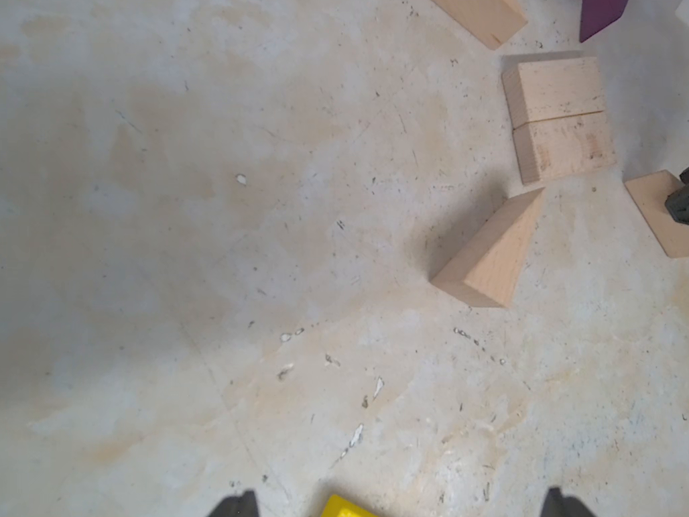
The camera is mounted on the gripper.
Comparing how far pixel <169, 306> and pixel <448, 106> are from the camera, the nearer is pixel <169, 306>.
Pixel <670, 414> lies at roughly 26 centimeters from the camera.
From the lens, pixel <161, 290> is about 18 centimeters away.
